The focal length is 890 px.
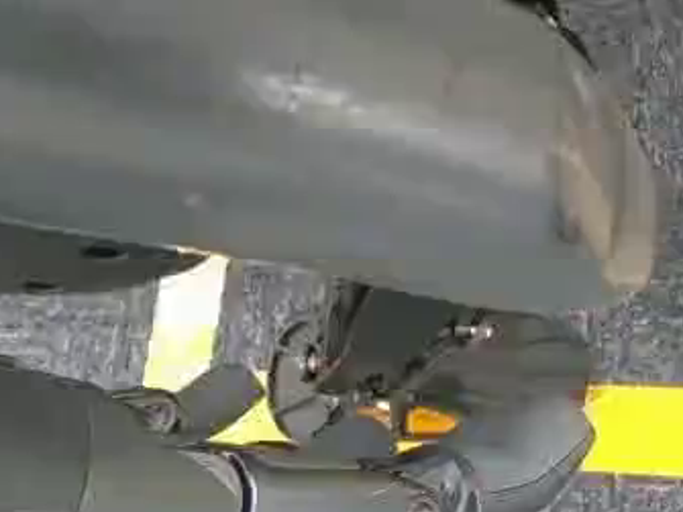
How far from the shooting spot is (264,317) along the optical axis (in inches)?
31.90

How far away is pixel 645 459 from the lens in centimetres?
67.4

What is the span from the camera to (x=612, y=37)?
0.767 m

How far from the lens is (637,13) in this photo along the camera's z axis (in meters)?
0.769

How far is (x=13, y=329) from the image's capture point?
868 mm

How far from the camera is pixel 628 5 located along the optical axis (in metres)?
0.772
